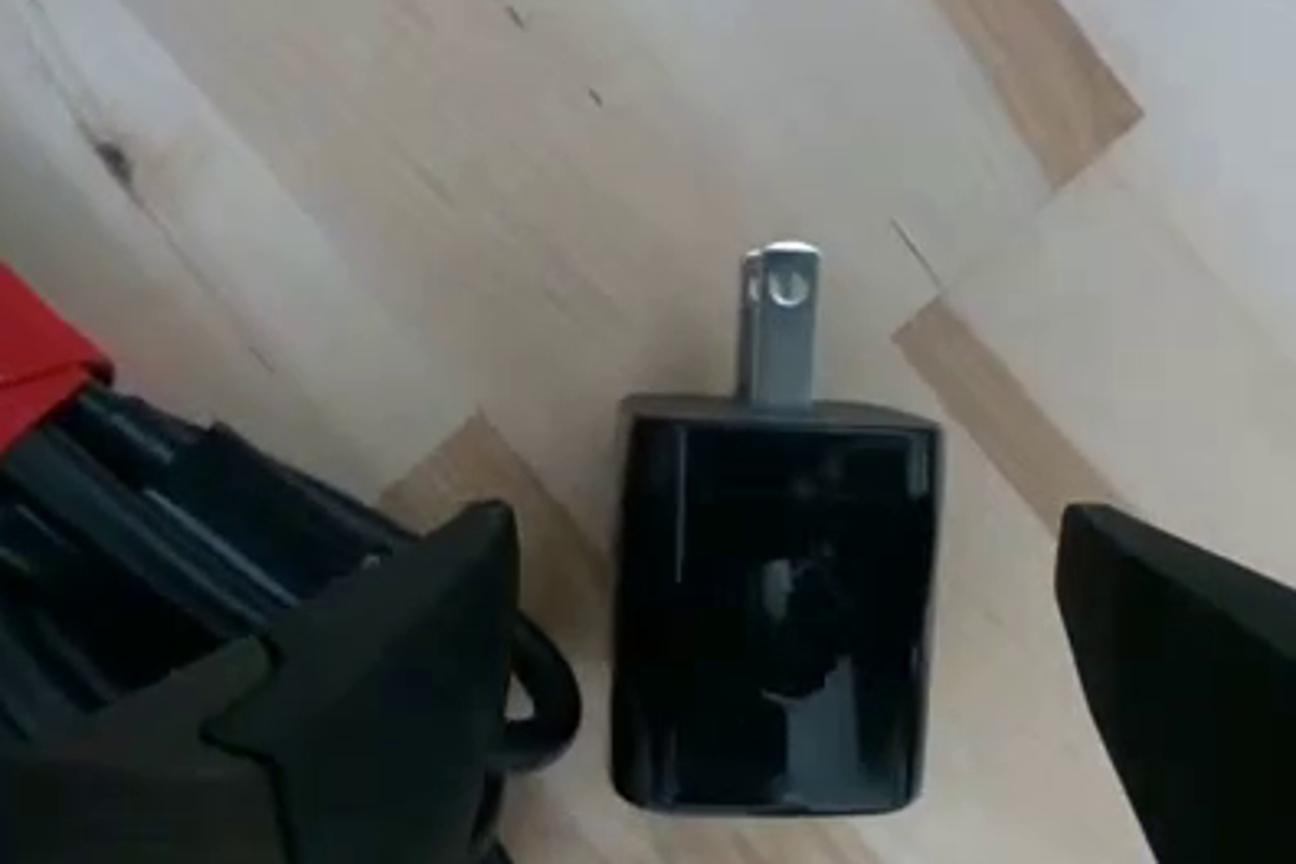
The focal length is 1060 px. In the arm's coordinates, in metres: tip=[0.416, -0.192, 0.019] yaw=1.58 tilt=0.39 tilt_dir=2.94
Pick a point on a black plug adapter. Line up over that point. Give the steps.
Black plug adapter: pixel (777, 479)
Going straight down, the gripper lands at: (798, 554)
Gap right in the picture ≈ -0.004 m
Gap up in the picture ≈ 0.008 m
Picture right, in the arm's axes = (cos(yaw), sin(yaw)) = (cos(1.58), sin(1.58)) = (-0.009, 1.000)
Picture up, in the arm's axes = (-sin(yaw), cos(yaw)) = (-1.000, -0.009)
Move = gap right · picture right + gap up · picture up = -0.004 · (-0.009, 1.000) + 0.008 · (-1.000, -0.009) = (-0.008, -0.004) m
Goal = tip + move = (0.416, -0.192) + (-0.008, -0.004) = (0.408, -0.196) m
Length of the move = √((-0.008)² + (-0.004)²) = 0.009 m
Lined up already (within 0.02 m)? 0.009 < 0.02, so yes
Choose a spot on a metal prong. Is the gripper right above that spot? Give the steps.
Metal prong: pixel (777, 283)
Going straight down, the gripper lands at: (798, 554)
Gap right in the picture ≈ -0.003 m
Gap up in the picture ≈ 0.028 m
Picture right, in the arm's axes = (cos(yaw), sin(yaw)) = (cos(1.58), sin(1.58)) = (-0.009, 1.000)
Picture up, in the arm's axes = (-sin(yaw), cos(yaw)) = (-1.000, -0.009)
Move = gap right · picture right + gap up · picture up = -0.003 · (-0.009, 1.000) + 0.028 · (-1.000, -0.009) = (-0.028, -0.003) m
Goal = tip + move = (0.416, -0.192) + (-0.028, -0.003) = (0.388, -0.195) m
Length of the move = √((-0.028)² + (-0.003)²) = 0.028 m
Lined up (within 0.02 m)? 0.028 ≥ 0.02, so no
